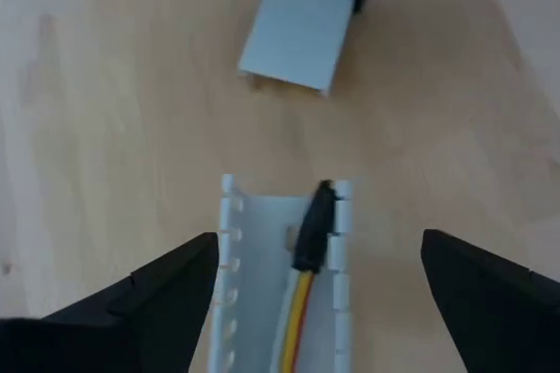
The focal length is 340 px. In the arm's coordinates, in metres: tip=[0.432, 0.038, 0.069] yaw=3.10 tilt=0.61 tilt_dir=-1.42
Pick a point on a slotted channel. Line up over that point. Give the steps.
Slotted channel: pixel (255, 300)
Spot straight below the gripper: (324, 256)
Offset right in the picture ≈ -0.036 m
Offset up in the picture ≈ -0.022 m
Picture right, in the arm's axes = (cos(yaw), sin(yaw)) = (cos(3.10), sin(3.10)) = (-0.999, 0.042)
Picture up, in the arm's axes = (-sin(yaw), cos(yaw)) = (-0.042, -0.999)
Move = offset right · picture right + offset up · picture up = -0.036 · (-0.999, 0.042) + (-0.022) · (-0.042, -0.999) = (0.037, 0.020) m
Target = tip + move = (0.432, 0.038) + (0.037, 0.020) = (0.469, 0.058) m
Length of the move = √(0.037² + 0.020²) = 0.042 m
Already lined up (within 0.02 m)? 0.042 ≥ 0.02, so no
